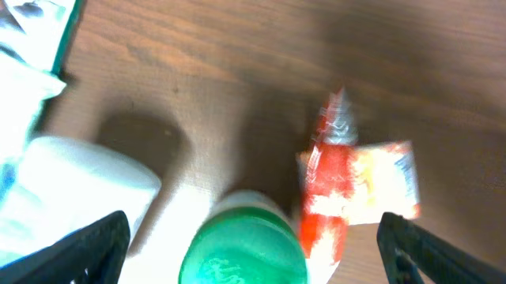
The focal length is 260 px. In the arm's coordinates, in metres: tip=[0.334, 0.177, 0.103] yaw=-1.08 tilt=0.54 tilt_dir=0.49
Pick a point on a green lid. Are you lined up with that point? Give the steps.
Green lid: pixel (245, 252)
Spot straight below the gripper: (250, 218)
Offset right in the picture ≈ -0.003 m
Offset up in the picture ≈ -0.016 m
Picture right, in the arm's axes = (cos(yaw), sin(yaw)) = (cos(-1.08), sin(-1.08)) = (0.471, -0.882)
Picture up, in the arm's axes = (-sin(yaw), cos(yaw)) = (0.882, 0.471)
Move = offset right × picture right + offset up × picture up = -0.003 × (0.471, -0.882) + (-0.016) × (0.882, 0.471) = (-0.016, -0.005) m
Target = tip + move = (0.334, 0.177) + (-0.016, -0.005) = (0.318, 0.172) m
Length of the move = √((-0.016)² + (-0.005)²) = 0.017 m
Lined up (within 0.02 m)? 0.017 < 0.02, so yes
